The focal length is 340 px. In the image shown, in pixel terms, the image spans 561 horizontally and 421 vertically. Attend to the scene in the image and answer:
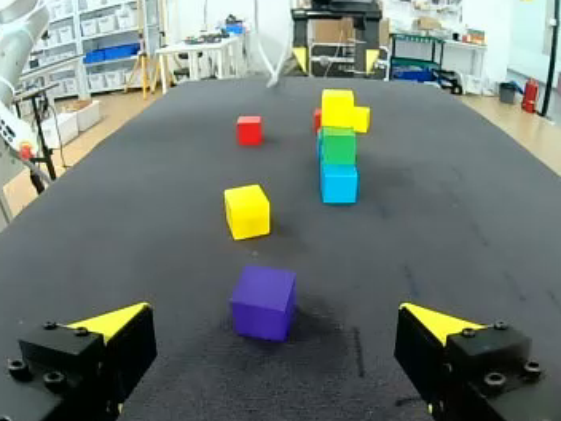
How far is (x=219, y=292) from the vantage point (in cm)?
21.8

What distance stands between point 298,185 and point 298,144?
11.1 cm

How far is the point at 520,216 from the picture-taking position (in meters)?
0.280

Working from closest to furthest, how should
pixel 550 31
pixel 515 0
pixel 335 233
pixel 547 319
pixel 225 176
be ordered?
1. pixel 547 319
2. pixel 335 233
3. pixel 225 176
4. pixel 550 31
5. pixel 515 0

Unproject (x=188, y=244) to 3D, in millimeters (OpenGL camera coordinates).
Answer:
(-73, -28, -261)

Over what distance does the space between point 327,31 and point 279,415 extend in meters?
4.327

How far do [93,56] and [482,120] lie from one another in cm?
493.0

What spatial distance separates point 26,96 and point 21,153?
2.991 ft

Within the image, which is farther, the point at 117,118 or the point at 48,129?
the point at 117,118

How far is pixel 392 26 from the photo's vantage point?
3.978 m

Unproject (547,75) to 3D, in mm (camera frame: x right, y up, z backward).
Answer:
(3599, 1752, -3193)

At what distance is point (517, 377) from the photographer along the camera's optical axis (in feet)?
0.180

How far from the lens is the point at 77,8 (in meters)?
3.508

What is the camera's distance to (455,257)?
0.780 ft

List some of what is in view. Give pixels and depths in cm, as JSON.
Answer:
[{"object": "purple cube", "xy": [262, 302], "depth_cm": 17.1}, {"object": "pyramid", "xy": [340, 149], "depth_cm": 29.9}]

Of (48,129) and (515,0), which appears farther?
(515,0)

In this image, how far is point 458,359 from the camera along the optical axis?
0.209 ft

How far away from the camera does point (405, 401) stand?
14.6 cm
